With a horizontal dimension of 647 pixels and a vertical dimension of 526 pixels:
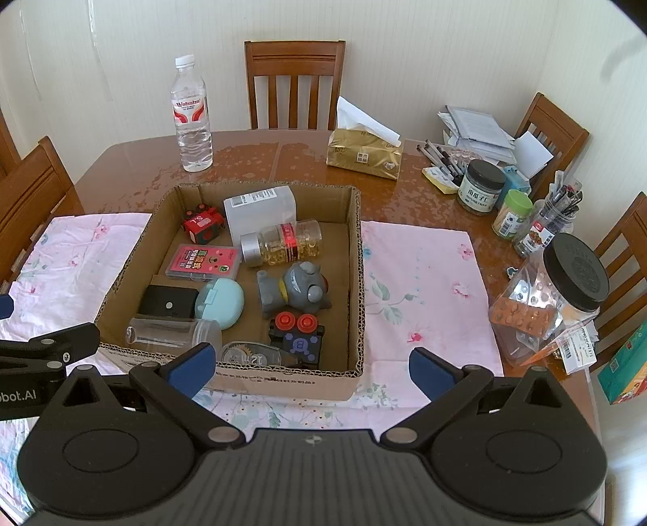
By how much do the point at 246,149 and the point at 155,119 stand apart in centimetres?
98.1

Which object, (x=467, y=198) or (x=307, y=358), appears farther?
(x=467, y=198)

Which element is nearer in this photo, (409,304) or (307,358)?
(307,358)

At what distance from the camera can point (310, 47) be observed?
896 millimetres

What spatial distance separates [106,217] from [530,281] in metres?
0.642

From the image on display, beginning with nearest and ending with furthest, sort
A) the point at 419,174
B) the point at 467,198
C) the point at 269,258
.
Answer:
the point at 269,258
the point at 467,198
the point at 419,174

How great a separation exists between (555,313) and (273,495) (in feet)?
1.081

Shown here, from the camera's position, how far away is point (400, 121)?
1177 mm

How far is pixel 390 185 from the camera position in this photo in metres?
0.496

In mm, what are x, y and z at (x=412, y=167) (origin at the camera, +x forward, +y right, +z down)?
(540, 194, -216)

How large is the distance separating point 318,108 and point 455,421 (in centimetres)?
126.2

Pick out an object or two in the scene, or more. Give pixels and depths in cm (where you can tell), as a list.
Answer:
- wooden table [259, 158]: 53.8 cm
- shallow brown cardboard box [356, 259]: 30.4 cm
- upright clear water bottle [192, 117]
- pink floral cloth [421, 283]: 36.8 cm

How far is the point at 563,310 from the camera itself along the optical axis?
0.224 m

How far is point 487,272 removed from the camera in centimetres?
38.7

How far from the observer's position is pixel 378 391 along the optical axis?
283mm

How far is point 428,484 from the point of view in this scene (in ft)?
0.132

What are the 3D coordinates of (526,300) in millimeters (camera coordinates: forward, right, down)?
(300, 260, 28)

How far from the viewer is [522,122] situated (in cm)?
101.1
